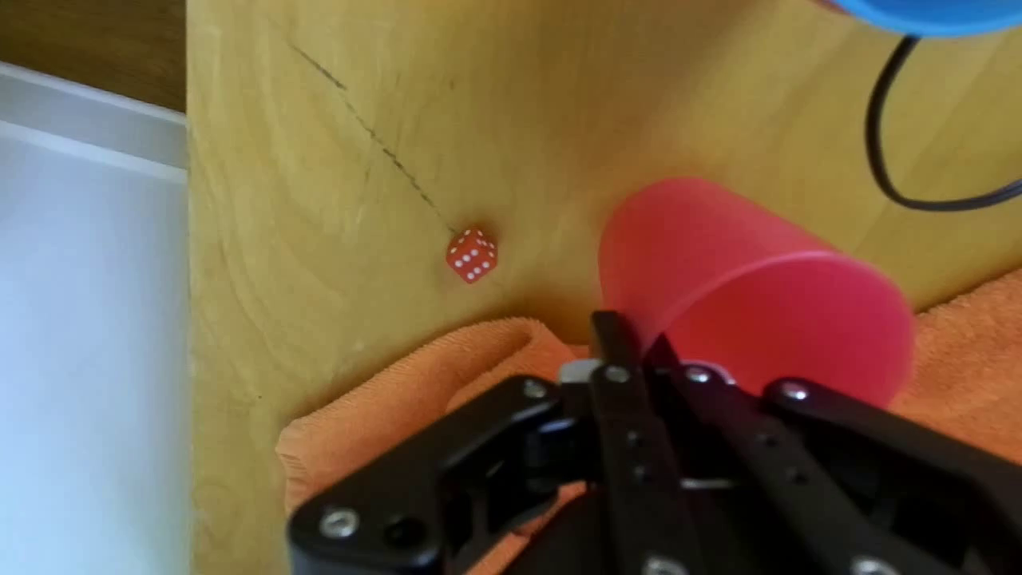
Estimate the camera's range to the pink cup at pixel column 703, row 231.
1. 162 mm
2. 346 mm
1
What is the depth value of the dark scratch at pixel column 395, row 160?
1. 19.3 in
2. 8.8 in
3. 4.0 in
2
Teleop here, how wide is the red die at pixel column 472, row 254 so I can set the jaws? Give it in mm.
20 mm
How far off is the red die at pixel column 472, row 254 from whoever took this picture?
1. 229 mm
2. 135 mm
1
